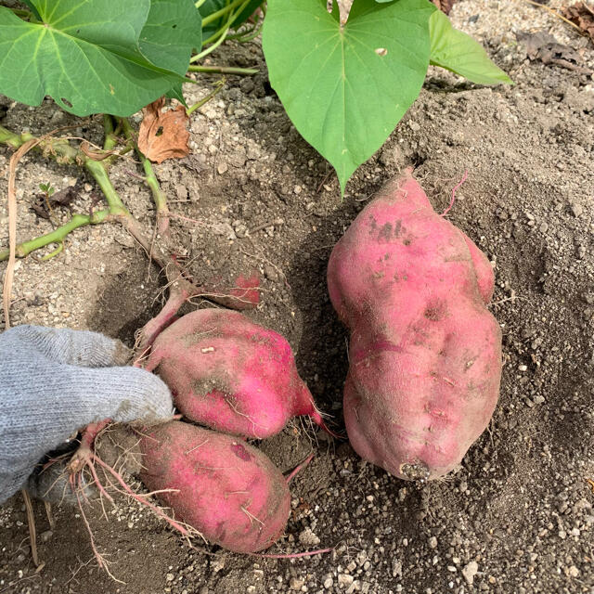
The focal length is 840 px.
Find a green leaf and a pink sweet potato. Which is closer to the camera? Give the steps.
Green leaf: pixel (461, 53), depth: about 49.9 cm
Pink sweet potato: pixel (414, 335), depth: about 42.6 cm
Compare the depths: 42.6 < 49.9
Answer: pink sweet potato
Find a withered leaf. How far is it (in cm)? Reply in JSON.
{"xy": [163, 133], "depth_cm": 48.2}
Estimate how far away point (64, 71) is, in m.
0.421
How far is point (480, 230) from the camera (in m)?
0.483
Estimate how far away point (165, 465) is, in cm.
42.2
